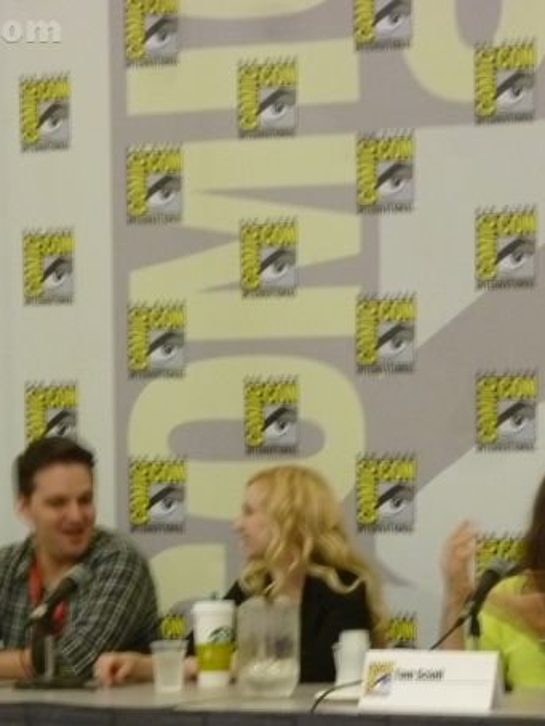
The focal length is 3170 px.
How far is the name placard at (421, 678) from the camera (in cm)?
597.0
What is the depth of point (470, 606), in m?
6.255
